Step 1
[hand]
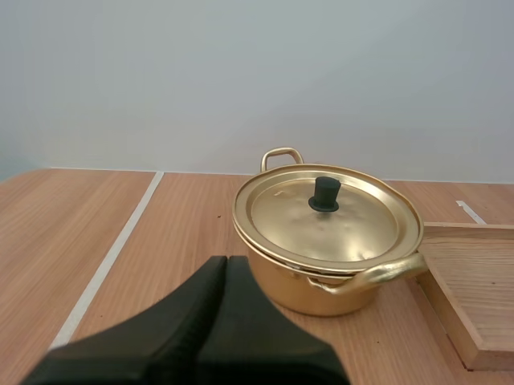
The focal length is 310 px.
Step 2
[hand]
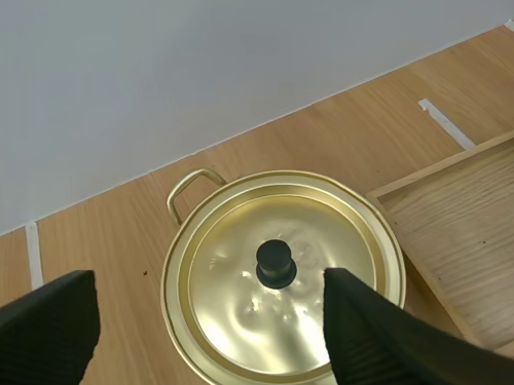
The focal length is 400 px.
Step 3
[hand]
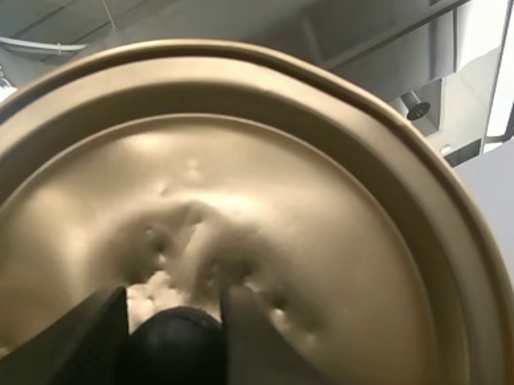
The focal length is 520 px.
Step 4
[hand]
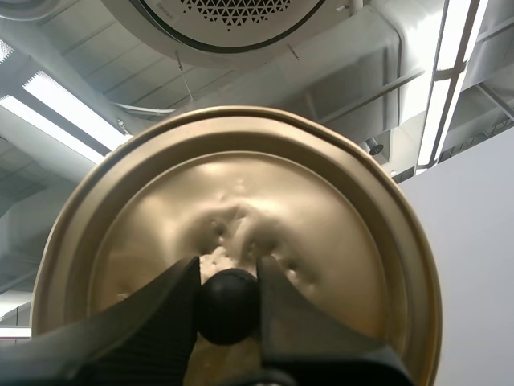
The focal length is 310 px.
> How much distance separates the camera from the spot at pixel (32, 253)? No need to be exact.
202 centimeters
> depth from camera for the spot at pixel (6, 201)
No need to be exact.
197 centimeters
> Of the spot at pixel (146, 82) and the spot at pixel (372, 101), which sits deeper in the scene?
The spot at pixel (372, 101)
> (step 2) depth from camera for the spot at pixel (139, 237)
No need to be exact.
41 centimeters
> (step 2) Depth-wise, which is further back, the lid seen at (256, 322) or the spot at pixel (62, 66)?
The spot at pixel (62, 66)
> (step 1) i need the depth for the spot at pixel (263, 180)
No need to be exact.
33 centimeters
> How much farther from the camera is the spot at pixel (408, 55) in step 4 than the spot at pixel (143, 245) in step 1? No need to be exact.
130 centimeters
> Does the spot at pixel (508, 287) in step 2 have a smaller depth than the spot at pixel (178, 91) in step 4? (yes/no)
Yes
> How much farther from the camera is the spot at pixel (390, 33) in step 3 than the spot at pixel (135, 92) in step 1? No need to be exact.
143 centimeters
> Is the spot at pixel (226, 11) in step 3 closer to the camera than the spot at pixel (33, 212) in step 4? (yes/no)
Yes
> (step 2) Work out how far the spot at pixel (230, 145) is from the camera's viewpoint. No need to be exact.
46 centimeters
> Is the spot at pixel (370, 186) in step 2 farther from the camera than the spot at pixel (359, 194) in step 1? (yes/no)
Yes
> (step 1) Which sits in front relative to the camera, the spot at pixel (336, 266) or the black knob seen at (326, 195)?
The spot at pixel (336, 266)
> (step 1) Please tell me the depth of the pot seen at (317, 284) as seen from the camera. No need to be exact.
23 centimeters
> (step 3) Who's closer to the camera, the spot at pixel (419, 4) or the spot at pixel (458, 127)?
The spot at pixel (419, 4)
